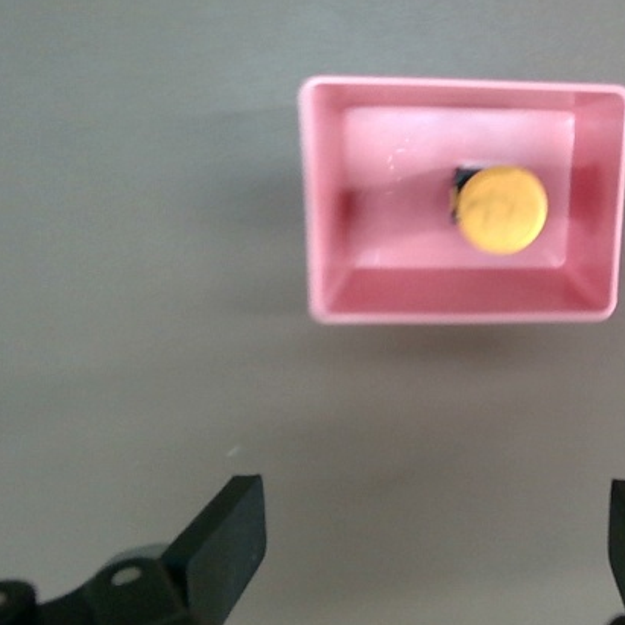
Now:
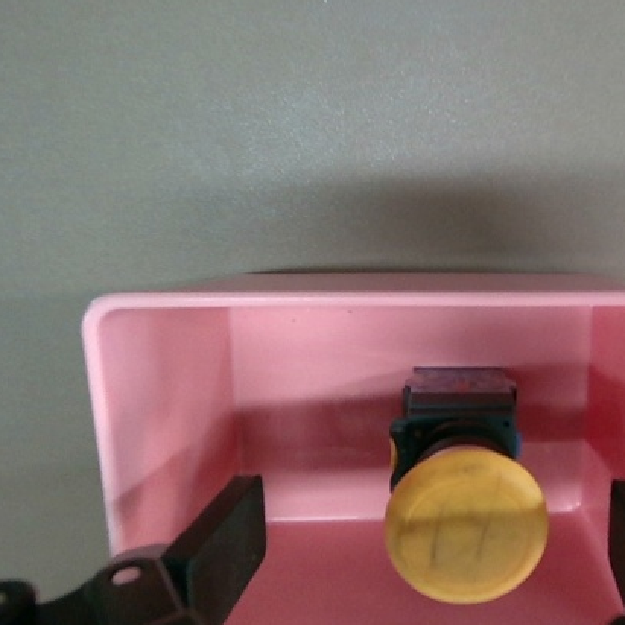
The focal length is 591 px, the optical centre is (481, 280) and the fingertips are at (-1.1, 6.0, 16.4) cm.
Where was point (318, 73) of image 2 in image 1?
out of view
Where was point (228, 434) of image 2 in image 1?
[343, 203]
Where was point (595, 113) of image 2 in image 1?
out of view
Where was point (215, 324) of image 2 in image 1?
[340, 126]
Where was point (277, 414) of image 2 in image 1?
[372, 194]
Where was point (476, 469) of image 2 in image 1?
[508, 174]
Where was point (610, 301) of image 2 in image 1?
[582, 89]
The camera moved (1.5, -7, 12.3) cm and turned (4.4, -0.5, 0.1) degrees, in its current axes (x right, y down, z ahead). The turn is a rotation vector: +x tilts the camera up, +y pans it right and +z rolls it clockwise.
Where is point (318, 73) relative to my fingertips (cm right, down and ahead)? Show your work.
Same point in image 1: out of view, so can't triangulate
Depth by eye ≈ 19.4 cm
Right of the camera = (x − centre x) × depth ÷ focal length = (318 − 481) × 19.4 ÷ 591 = -5.4 cm
Down from the camera = (y − centre y) × depth ÷ focal length = (73 − 280) × 19.4 ÷ 591 = -6.8 cm
Offset = (right, down, depth) − fingertips = (-5.4, -6.8, 19.4) − (-1.1, 6.0, 16.4) = (-4.3, -12.8, 3.0) cm
Is that point where the fingertips would close? no
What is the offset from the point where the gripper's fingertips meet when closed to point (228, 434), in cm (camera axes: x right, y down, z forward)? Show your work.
Same point in image 1: (343, 203)
Lens distortion: small
Without the rotation = (343, 203) rotated by (-4.4, 0.5, -0.1) degrees = (349, 249)
Parallax in y = 249 − 434 = -185 px
Pixels from centre = 249 − 280 = -31 px
Depth = (focal length × move down − pixels from centre × move ahead) ÷ parallax = (591 × (-7) − (-31) × 12.3) ÷ (-185) = (-4137 − (-381.3)) ÷ (-185) = -3755.7 ÷ (-185) = 20.3 cm
Right of the camera = (x − centre x) × depth ÷ focal length = (228 − 481) × 20.3 ÷ 591 = -8.7 cm
Down from the camera = (y − centre y) × depth ÷ focal length = (434 − 280) × 20.3 ÷ 591 = 5.3 cm
Offset = (right, down, depth) − fingertips = (-8.7, 5.3, 20.3) − (-1.1, 6.0, 16.4) = (-7.6, -0.7, 3.9) cm
Is that point where the fingertips would close? no
